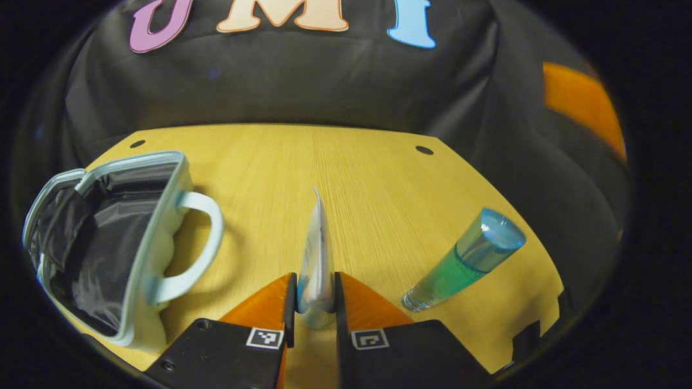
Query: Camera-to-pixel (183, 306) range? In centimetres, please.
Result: 13.0 cm
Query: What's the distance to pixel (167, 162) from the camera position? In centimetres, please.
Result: 21.2 cm
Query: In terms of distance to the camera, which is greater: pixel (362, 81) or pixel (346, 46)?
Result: Pixel (362, 81)
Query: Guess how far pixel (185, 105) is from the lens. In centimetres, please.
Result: 41.3 cm
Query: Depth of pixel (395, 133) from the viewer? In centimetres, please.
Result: 61.2 cm
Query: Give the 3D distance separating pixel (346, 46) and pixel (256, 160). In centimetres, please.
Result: 40.8 cm
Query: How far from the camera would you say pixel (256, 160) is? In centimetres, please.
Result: 36.1 cm
